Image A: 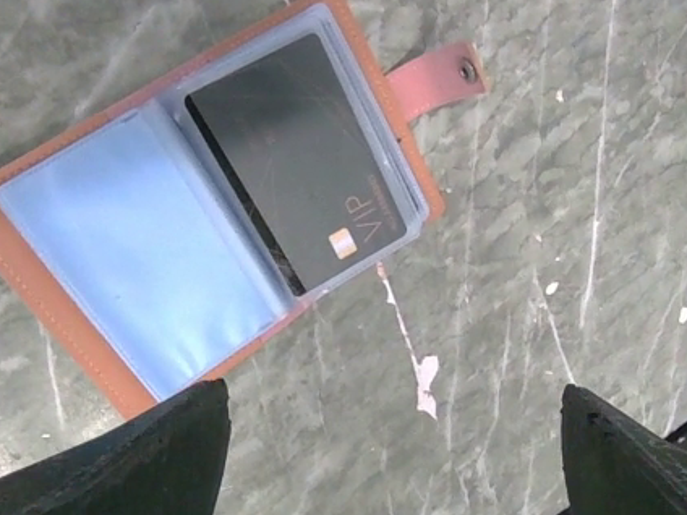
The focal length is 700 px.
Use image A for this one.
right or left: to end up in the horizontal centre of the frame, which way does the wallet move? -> right
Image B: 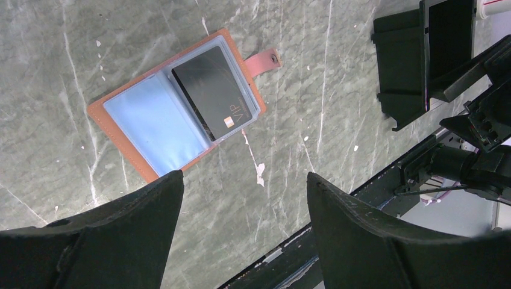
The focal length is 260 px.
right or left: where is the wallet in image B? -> left
